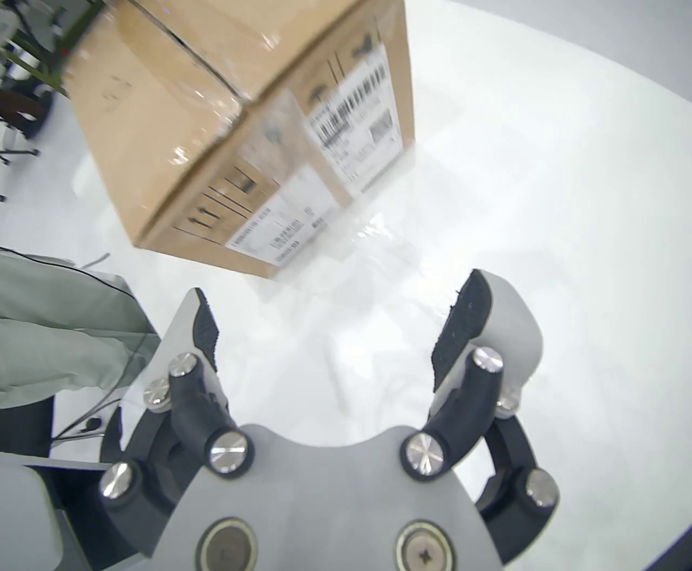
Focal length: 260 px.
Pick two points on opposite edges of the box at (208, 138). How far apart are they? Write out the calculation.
True span ≈ 30.4 cm
Opposite edges: (86, 138), (413, 138)
Apparent span = 413 - 86 = 327 px
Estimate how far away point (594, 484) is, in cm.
18.5
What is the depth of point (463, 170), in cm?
25.8
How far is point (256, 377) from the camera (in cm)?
30.6
